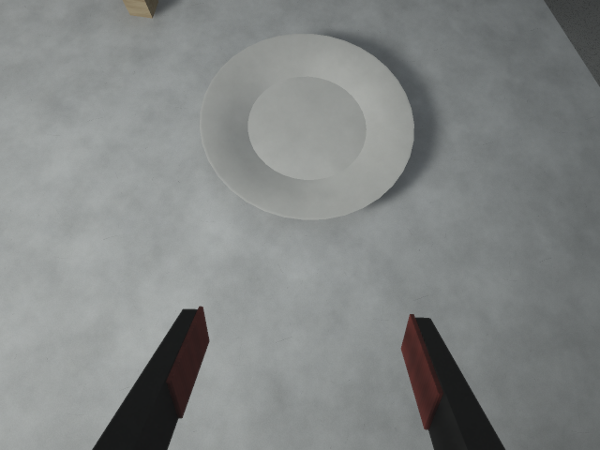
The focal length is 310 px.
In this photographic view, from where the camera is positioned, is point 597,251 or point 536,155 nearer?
point 597,251

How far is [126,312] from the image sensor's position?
314 millimetres

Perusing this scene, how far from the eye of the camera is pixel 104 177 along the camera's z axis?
35.3 centimetres

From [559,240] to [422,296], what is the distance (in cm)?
17.7

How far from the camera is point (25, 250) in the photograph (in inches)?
12.85

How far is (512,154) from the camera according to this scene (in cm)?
38.5

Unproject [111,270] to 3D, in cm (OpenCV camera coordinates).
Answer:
(-19.6, 4.7, 32.5)

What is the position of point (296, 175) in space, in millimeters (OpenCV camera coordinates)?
(-4, -57, 360)

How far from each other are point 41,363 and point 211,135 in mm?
280

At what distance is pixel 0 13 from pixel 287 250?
492 mm

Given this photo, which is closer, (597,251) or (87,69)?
(597,251)

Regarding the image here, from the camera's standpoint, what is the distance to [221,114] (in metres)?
0.37

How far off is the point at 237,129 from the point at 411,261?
9.77 inches

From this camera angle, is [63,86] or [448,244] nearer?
[448,244]

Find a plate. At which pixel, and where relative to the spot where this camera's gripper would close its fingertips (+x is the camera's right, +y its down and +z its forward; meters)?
[307,127], offset (0.007, -0.152, 0.276)

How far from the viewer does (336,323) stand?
1.048 ft

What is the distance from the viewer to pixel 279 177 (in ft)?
1.17

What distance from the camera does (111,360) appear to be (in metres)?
0.30
